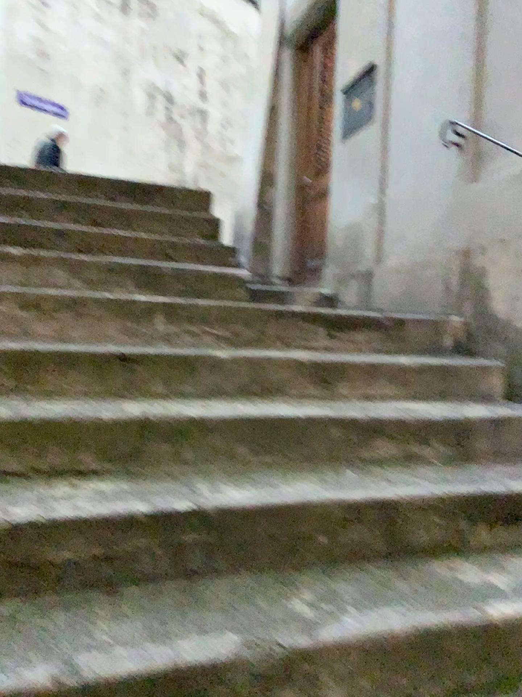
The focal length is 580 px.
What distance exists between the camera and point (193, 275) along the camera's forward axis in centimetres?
246

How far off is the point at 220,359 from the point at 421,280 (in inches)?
53.5

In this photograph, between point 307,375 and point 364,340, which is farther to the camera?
point 364,340

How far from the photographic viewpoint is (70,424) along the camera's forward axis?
1549 millimetres

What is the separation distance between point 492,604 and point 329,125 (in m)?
3.28

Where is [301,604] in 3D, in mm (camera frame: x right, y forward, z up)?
(83, 1152, -524)

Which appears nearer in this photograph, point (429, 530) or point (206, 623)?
point (206, 623)

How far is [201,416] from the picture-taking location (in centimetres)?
170

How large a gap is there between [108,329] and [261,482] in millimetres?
773

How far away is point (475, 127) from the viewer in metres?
2.54

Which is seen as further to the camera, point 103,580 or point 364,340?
point 364,340

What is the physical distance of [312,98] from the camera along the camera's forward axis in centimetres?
405

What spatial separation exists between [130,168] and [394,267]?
1.71 m

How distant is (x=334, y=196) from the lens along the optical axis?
3625 mm

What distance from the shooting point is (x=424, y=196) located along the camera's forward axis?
302 centimetres

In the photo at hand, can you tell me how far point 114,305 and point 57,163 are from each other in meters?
1.58

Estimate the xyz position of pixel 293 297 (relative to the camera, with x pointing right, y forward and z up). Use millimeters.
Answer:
(143, 2451, 187)

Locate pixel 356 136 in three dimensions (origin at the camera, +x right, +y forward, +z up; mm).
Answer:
(601, 3617, 1278)

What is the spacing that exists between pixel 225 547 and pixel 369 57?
3.38 m

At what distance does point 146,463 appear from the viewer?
159 centimetres

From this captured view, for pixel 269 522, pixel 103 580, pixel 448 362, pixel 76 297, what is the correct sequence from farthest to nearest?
pixel 448 362 > pixel 76 297 > pixel 269 522 > pixel 103 580

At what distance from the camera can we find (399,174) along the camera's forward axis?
10.7 feet

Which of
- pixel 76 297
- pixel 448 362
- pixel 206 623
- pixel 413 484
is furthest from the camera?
pixel 448 362
